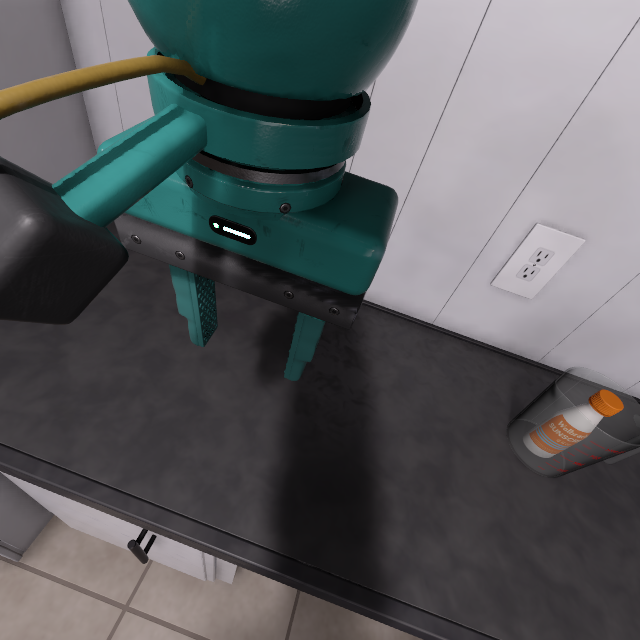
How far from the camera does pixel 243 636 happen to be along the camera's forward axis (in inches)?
33.25

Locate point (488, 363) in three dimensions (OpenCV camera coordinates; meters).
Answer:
(0.341, 0.088, 0.668)

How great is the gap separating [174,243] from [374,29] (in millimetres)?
103

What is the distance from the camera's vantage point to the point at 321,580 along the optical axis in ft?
1.193

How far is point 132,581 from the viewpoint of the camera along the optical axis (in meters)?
0.869

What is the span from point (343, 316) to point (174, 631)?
3.613 ft

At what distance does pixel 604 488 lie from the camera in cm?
52.6

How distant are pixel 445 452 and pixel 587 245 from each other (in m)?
0.397

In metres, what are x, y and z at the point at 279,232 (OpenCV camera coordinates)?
(-0.014, -0.031, 0.118)

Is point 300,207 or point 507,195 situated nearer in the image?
point 300,207

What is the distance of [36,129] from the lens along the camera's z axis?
526 millimetres

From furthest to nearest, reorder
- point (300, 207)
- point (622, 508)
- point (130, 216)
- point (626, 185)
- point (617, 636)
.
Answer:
point (622, 508), point (626, 185), point (617, 636), point (130, 216), point (300, 207)

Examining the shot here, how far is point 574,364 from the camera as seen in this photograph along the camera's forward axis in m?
0.676

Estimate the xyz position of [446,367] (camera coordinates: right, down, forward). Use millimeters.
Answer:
(243, 91, 633)

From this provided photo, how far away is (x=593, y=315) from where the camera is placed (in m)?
0.596

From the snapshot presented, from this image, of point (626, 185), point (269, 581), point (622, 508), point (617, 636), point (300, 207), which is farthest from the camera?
point (269, 581)

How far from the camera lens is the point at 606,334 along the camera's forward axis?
0.614m

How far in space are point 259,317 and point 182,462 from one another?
27.8 centimetres

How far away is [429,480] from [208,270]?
0.459 m

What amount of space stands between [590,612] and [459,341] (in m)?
0.429

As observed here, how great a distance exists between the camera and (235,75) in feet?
0.252

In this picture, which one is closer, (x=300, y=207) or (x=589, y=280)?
(x=300, y=207)
